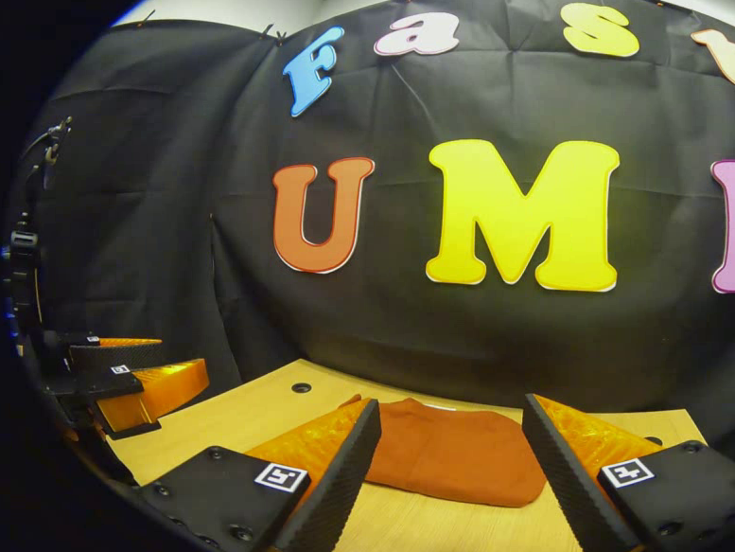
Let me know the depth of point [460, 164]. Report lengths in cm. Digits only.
51.7

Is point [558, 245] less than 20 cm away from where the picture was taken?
No.

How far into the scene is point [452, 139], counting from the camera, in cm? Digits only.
52.6

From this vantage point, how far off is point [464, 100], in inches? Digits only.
20.0

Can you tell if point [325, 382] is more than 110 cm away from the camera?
No.

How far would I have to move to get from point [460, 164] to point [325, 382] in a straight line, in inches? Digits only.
26.7

